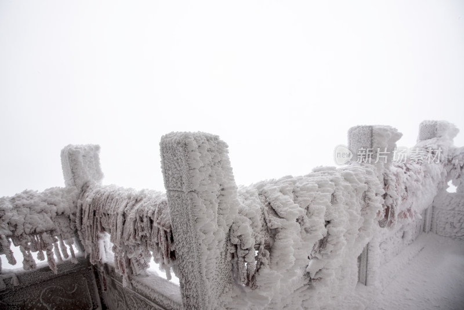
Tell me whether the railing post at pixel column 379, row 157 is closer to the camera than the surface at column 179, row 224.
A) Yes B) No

B

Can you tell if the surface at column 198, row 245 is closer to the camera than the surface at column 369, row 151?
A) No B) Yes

B

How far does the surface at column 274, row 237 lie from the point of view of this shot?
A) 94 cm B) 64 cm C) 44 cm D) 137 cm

D

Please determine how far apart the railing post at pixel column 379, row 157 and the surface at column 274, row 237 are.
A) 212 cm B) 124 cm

B

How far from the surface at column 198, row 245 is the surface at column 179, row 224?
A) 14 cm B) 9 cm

A

